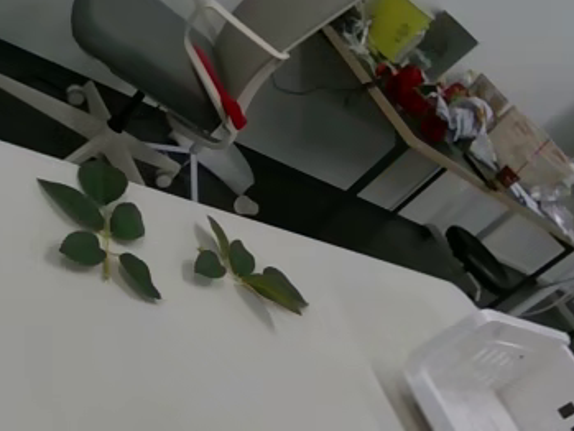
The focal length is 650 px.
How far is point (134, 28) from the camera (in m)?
1.562
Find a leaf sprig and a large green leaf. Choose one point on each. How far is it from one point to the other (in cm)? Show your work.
Leaf sprig: pixel (244, 265), depth ≈ 60.8 cm
Large green leaf: pixel (73, 204), depth ≈ 49.5 cm
Offset in the image plane ≈ 14.4 cm
Depth offset = 60.8 − 49.5 = 11.3 cm
Distance = √(offset in the image plane² + depth offset²) = √(14.4² + 11.3²) = 18.3 cm
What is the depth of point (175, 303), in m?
0.506
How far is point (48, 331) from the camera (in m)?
0.397
